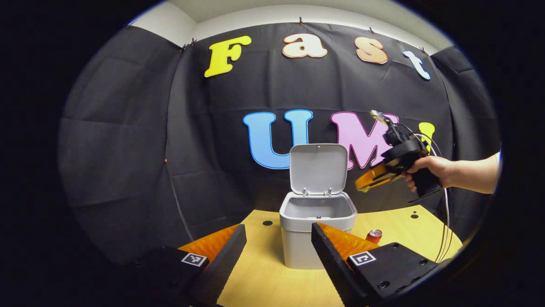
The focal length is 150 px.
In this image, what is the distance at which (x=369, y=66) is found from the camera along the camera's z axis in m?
0.538

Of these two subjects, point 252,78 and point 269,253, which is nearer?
point 269,253

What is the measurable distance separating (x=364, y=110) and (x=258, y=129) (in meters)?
0.534

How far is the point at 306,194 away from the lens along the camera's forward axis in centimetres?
51.0

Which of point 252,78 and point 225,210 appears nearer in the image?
point 252,78

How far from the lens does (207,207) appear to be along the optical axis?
80.3 cm

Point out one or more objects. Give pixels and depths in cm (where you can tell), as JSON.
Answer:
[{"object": "grey desktop bin", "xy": [302, 244], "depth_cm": 34.2}, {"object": "red pop can", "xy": [374, 236], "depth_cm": 36.4}, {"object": "yellow wooden table", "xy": [270, 286]}, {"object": "cable", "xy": [444, 226]}]

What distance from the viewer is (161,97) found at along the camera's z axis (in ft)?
1.965

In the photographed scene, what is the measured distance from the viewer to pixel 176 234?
630 millimetres

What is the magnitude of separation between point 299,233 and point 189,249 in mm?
326

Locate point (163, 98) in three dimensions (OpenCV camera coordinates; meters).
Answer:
(-0.614, -0.348, 0.609)

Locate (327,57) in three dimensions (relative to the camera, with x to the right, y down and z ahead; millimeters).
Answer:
(279, -573, 585)

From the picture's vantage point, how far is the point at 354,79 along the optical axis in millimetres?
575

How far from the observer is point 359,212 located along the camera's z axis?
27.32 inches

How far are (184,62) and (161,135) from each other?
0.564 meters

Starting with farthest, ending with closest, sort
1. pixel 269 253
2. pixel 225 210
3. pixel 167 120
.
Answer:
pixel 225 210 → pixel 167 120 → pixel 269 253

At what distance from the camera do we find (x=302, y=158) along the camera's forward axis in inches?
19.13

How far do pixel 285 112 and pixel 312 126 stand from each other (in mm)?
145
